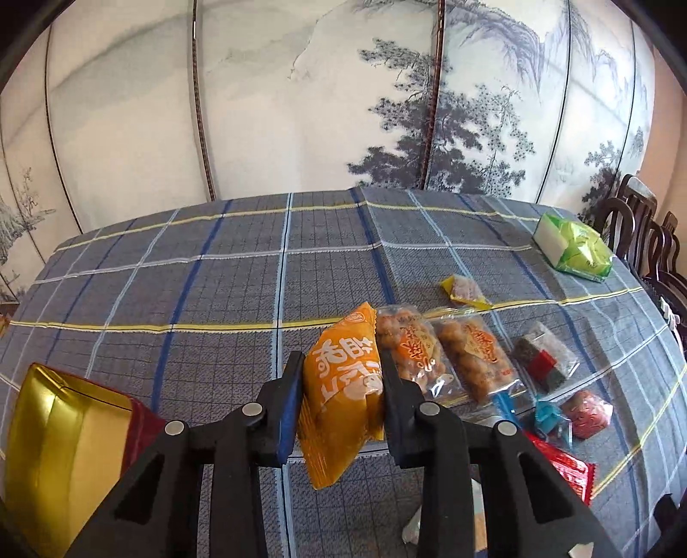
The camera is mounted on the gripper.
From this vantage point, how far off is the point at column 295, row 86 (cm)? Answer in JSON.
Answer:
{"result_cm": 39.8}
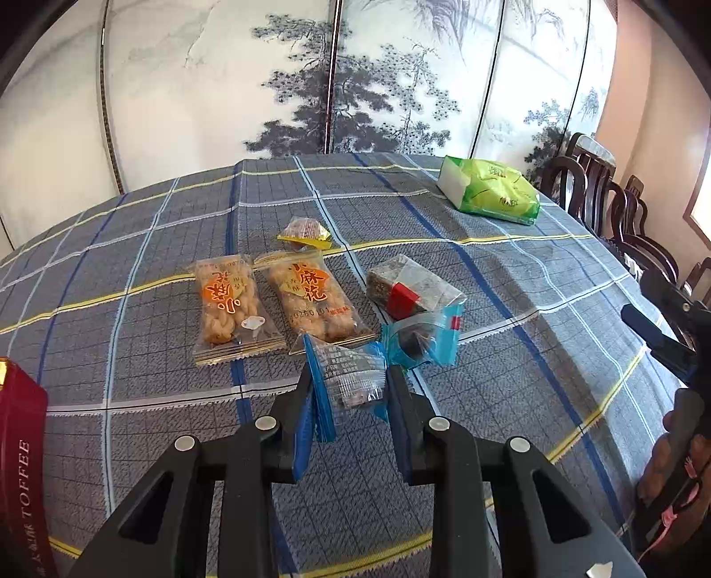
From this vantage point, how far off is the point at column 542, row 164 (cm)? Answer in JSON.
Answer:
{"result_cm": 82.9}
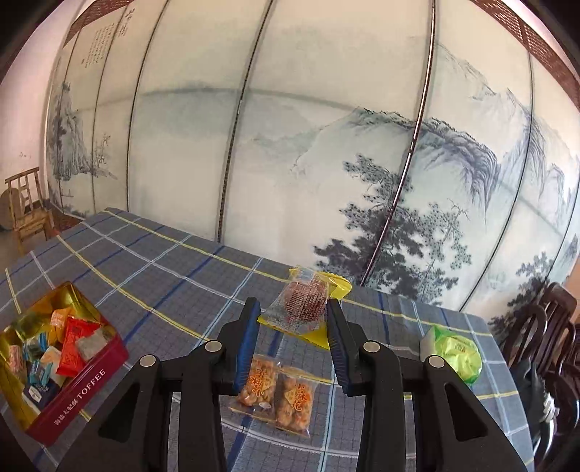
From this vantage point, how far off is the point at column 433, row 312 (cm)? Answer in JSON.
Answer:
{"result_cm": 48.7}
